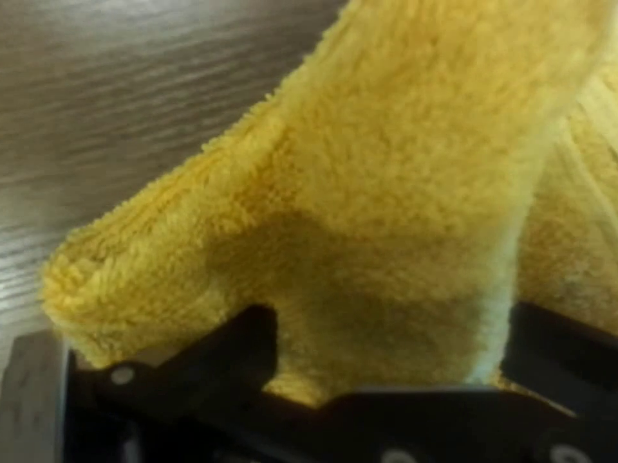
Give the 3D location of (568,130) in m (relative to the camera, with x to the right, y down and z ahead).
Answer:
(0.064, -0.025, 0.120)

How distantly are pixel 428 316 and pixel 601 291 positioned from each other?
46mm

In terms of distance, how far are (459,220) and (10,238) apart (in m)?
0.122

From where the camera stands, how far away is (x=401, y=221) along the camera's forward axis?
12.3cm

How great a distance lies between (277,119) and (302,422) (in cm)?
7.3

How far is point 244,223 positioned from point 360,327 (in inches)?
1.76

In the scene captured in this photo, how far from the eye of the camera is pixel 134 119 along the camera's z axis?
0.394ft

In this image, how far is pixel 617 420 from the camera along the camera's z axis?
78 mm

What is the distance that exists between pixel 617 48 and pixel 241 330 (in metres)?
0.113

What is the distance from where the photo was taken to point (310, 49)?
11.7cm

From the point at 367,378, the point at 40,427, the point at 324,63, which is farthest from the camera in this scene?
the point at 367,378

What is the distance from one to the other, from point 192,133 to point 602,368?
11.1 centimetres

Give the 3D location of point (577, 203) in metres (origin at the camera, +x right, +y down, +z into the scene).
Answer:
(0.069, -0.007, 0.125)

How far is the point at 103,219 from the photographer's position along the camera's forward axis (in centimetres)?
12.4

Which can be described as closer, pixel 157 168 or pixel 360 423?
pixel 360 423

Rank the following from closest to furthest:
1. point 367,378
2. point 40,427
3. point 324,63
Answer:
1. point 40,427
2. point 324,63
3. point 367,378

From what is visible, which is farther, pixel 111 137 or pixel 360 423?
pixel 111 137

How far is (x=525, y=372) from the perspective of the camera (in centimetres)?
12.3

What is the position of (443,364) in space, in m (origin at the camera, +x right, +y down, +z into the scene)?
(0.039, 0.038, 0.138)

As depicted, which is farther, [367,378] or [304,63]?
[367,378]

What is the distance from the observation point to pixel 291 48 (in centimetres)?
11.7

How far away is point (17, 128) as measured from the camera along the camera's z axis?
4.72 inches

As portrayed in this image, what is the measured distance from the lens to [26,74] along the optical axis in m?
0.116
